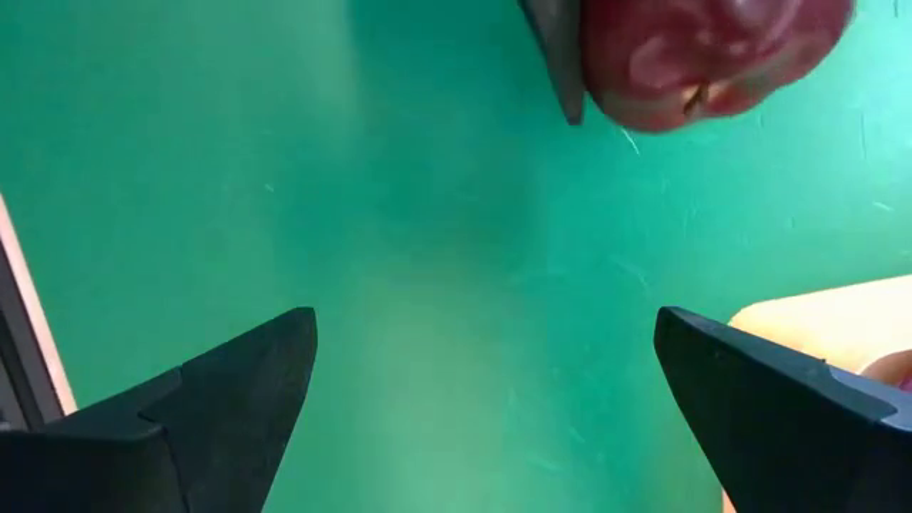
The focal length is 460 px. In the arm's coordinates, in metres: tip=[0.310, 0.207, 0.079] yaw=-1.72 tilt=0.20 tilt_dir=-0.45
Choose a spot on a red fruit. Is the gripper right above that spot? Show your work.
Red fruit: at (688, 59)
Where the gripper would land: (470, 268)
Error right in the image ≈ 0.051 m
Error up in the image ≈ 0.067 m
Image right, in the arm's axes = (cos(yaw), sin(yaw)) = (cos(-1.72), sin(-1.72)) = (-0.149, -0.989)
Image up, in the arm's axes = (-sin(yaw), cos(yaw)) = (0.989, -0.149)
Move = error right × image right + error up × image up = 0.051 × (-0.149, -0.989) + 0.067 × (0.989, -0.149) = (0.059, -0.060) m
New position = tip + move = (0.310, 0.207) + (0.059, -0.060) = (0.369, 0.147) m
Distance to move = √(0.059² + (-0.060)²) = 0.084 m
Lined up (within 0.02 m)? 0.084 ≥ 0.02, so no
